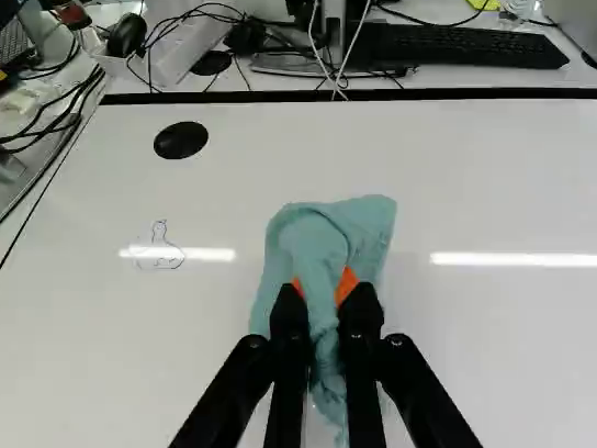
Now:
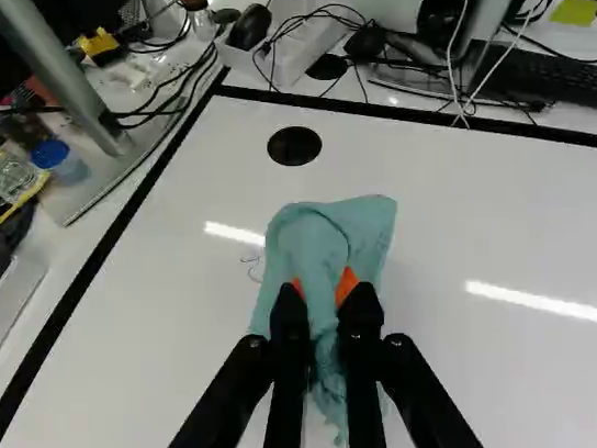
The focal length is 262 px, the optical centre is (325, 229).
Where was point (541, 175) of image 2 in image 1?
[408, 130]
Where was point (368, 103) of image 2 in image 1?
[251, 91]
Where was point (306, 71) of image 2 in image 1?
[191, 69]
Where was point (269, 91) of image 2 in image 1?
[152, 93]
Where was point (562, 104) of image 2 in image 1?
[424, 66]
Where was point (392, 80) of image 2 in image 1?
[273, 67]
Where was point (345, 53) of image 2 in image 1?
[227, 47]
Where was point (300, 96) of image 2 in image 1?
[183, 93]
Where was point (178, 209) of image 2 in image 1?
[66, 218]
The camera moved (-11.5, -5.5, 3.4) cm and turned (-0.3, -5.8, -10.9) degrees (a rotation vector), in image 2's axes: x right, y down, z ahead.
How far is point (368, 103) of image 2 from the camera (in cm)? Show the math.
In image 1: (251, 91)
Lens distortion: small
Without the rotation = (251, 91) rotated by (0.3, 5.8, 10.9) degrees = (305, 83)
Disparity in x = 305 - 368 = -63 px
Pixels from centre = 305 - 325 = -20 px
Depth = (focal length * move right - pixels from centre * move ahead) / disparity = (262 * (-11.5) - (-20) * 3.4) / (-63) = (-3013 - (-68)) / (-63) = -2945 / (-63) = 46.7 cm
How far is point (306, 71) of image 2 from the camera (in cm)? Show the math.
In image 1: (191, 69)
Lens distortion: small
Without the rotation = (191, 69) rotated by (0.3, 5.8, 10.9) degrees = (253, 54)
Disparity in x = 253 - 306 = -53 px
Pixels from centre = 253 - 325 = -72 px
Depth = (focal length * move right - pixels from centre * move ahead) / disparity = (262 * (-11.5) - (-72) * 3.4) / (-53) = (-3013 - (-244.8)) / (-53) = -2768.2 / (-53) = 52.2 cm
